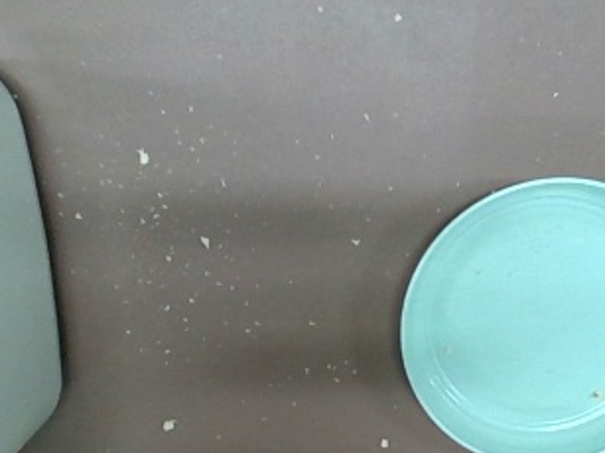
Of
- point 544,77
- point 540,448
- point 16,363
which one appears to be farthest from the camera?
point 540,448

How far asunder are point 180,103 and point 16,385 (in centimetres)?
19.5

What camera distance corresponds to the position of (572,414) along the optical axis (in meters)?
0.510

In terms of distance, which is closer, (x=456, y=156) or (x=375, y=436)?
(x=456, y=156)

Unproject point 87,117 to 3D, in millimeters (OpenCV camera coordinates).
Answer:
(-133, -67, 496)

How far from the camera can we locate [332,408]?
0.524 m

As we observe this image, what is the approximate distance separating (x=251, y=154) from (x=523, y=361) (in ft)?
0.748

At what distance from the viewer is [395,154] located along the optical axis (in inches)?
19.31

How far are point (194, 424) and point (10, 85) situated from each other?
0.250m

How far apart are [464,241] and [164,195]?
0.195 m

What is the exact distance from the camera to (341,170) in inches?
19.46

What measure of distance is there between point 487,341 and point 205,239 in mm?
200

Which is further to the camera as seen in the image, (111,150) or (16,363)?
(111,150)

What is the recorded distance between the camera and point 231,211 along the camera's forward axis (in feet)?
1.649

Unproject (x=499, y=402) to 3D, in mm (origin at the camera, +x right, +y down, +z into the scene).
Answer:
(136, 122, 511)

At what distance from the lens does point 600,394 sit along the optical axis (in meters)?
0.507

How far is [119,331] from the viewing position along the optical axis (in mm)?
521

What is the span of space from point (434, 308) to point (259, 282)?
117 mm

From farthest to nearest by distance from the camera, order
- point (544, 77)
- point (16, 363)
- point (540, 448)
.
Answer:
point (540, 448) > point (544, 77) > point (16, 363)

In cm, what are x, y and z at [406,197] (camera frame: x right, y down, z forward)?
(6.8, -1.8, 49.5)

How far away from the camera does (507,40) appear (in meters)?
0.474

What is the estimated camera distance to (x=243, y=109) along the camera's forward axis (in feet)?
1.609

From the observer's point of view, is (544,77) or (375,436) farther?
(375,436)
